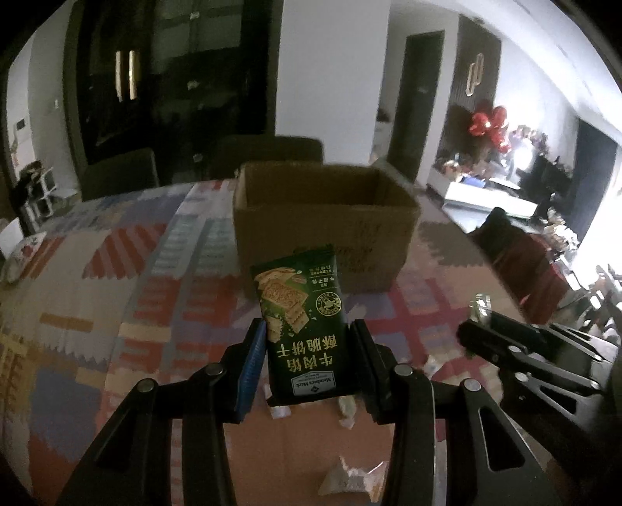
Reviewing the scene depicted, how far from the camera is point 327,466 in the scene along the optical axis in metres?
0.182

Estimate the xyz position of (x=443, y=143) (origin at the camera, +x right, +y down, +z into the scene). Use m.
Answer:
(1.450, -1.298, 2.029)

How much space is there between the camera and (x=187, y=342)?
27.6 cm

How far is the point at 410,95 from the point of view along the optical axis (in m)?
2.435

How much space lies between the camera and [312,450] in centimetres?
19.5

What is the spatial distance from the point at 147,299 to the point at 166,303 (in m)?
0.040

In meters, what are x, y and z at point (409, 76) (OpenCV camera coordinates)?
(1.387, -2.581, 2.309)

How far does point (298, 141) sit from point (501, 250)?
0.726m

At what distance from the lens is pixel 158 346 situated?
26.4 cm

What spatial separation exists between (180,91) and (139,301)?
141.1cm

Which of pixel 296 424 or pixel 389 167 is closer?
pixel 296 424

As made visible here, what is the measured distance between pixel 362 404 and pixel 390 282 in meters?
0.188

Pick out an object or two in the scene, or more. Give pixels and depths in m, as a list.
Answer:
- open brown cardboard box [323,222]: 0.260 m
- dark green cracker packet [303,323]: 0.118 m

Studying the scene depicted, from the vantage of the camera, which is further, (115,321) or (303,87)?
(303,87)

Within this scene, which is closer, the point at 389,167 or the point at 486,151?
the point at 486,151

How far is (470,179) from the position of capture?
1888mm

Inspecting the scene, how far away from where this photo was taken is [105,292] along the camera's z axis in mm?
314

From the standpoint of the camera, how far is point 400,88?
8.404 ft
